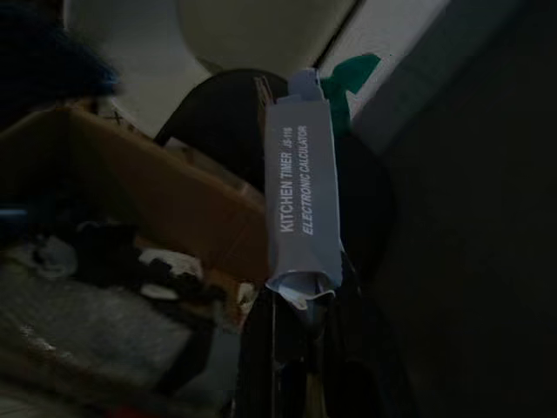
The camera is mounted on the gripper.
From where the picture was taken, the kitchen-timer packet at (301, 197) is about 8.8 centimeters away.
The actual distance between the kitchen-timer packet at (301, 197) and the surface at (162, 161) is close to 45.3 centimeters.
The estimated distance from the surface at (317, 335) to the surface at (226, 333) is 44.5 centimeters.
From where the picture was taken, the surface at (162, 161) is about 50.3 centimeters away.
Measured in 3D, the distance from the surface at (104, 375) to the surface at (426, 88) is 60.1 centimeters.
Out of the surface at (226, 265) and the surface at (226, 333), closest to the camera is the surface at (226, 333).
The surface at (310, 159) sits 9.7 centimeters from the camera.
